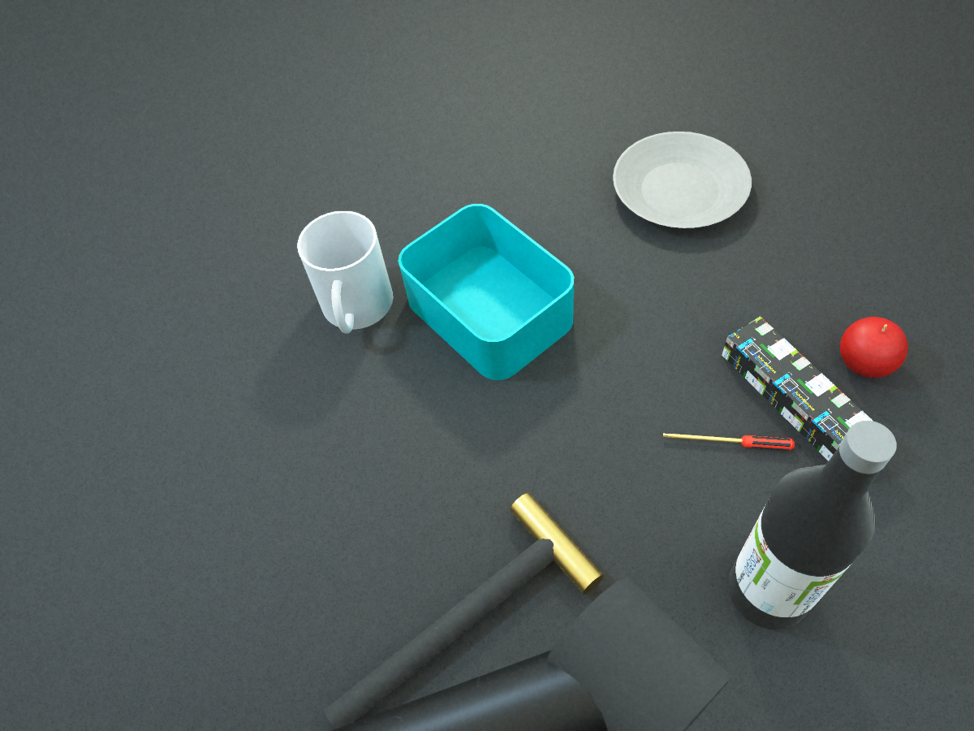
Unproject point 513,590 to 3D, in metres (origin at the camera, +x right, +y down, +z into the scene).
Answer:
(0.025, 0.214, 0.766)

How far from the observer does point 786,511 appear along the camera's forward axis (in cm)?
59.8

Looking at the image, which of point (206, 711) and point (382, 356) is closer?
point (206, 711)

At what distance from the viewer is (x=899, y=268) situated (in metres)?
0.962

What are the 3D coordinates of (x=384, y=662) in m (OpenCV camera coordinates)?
(-0.094, 0.272, 0.737)

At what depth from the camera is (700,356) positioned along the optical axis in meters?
0.915

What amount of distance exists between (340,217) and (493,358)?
248 mm

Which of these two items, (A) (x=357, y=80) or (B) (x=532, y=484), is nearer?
(B) (x=532, y=484)

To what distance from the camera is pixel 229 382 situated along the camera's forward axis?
0.943 meters

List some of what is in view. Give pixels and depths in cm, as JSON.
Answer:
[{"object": "hammer", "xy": [472, 609], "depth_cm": 75.2}, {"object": "mug", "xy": [350, 283], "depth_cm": 90.2}]

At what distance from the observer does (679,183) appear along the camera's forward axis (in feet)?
3.474

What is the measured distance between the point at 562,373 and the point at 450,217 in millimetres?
229

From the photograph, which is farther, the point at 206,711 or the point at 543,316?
the point at 543,316

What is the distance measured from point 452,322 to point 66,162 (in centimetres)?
69.5

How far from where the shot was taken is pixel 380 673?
2.381 ft

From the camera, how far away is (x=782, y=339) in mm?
874

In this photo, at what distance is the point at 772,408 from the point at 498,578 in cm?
35.2

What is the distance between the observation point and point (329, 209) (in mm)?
1087
